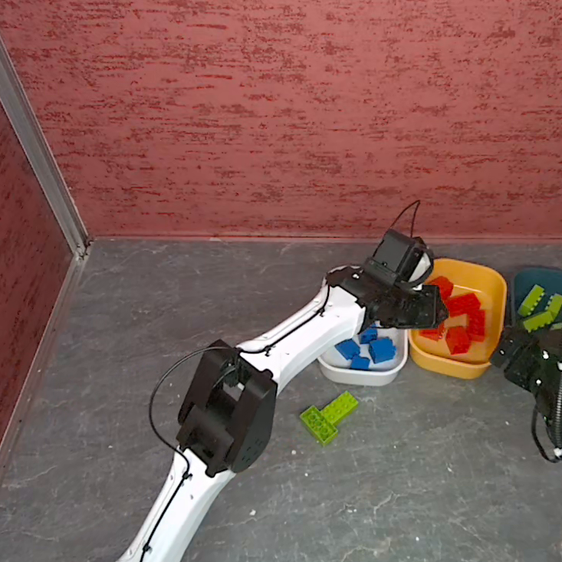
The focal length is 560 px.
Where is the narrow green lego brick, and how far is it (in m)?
(318, 424), 0.942 m
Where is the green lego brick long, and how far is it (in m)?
(340, 409), 0.963 m
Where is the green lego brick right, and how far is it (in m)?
(554, 309), 1.088 m
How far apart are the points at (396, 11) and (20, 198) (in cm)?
75.2
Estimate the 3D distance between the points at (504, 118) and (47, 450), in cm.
99.5
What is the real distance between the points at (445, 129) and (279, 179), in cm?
34.1
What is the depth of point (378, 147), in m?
1.078
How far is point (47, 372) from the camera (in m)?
1.040
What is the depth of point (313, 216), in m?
1.225
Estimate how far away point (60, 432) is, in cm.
94.4
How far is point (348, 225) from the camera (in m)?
1.237
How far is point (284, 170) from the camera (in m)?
1.122
